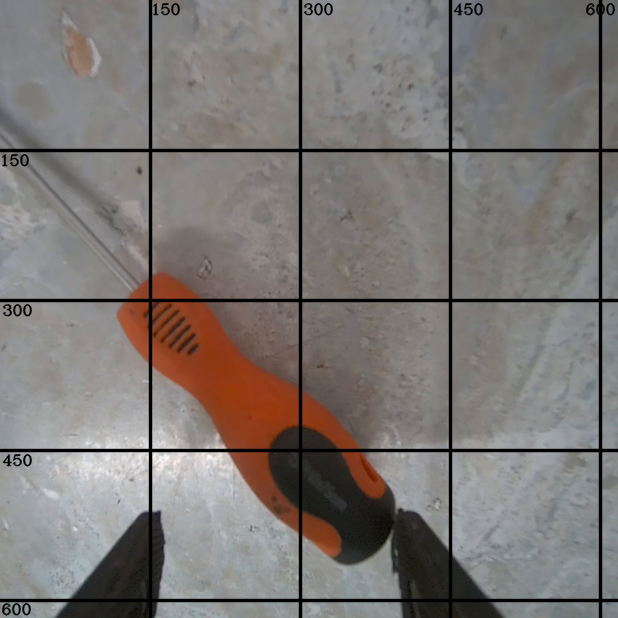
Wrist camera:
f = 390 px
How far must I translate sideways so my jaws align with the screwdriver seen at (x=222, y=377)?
left: 13 millimetres
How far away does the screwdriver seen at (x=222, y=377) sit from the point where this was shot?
97 millimetres
